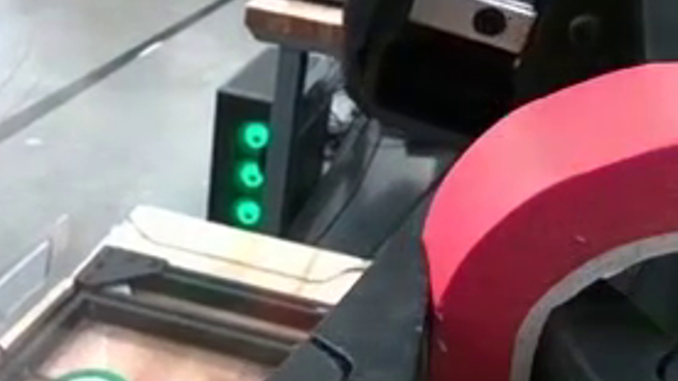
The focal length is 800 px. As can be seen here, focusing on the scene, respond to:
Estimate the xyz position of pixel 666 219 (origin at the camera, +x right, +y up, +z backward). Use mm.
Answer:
(34, -3, -80)

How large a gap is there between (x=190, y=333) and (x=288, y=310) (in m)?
0.088

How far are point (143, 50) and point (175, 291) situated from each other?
3348 millimetres

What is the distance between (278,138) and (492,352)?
198.0cm

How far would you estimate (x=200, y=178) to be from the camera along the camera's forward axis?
2835 mm

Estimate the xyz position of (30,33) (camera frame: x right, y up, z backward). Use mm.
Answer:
(-1473, 758, -3895)

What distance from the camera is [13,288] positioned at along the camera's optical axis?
1.980 ft

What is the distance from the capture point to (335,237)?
2334mm

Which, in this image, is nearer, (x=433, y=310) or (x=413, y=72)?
(x=433, y=310)

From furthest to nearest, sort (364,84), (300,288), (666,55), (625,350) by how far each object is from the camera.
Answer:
1. (300,288)
2. (364,84)
3. (666,55)
4. (625,350)

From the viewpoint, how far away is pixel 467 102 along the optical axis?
16.1 centimetres

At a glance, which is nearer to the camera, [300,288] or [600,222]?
[600,222]

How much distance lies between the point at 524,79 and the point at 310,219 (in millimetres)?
2253

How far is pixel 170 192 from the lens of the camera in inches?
106.95

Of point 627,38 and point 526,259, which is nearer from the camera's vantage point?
point 526,259

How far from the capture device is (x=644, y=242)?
8.1 centimetres

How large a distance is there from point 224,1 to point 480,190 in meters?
4.779

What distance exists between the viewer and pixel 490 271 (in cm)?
8.4

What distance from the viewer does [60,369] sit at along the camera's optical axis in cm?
62.4

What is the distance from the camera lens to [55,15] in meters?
4.163

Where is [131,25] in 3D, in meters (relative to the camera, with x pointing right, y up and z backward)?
(-1.066, 0.854, -4.166)

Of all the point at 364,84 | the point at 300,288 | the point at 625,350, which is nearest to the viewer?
the point at 625,350

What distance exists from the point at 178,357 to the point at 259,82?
63.20 inches
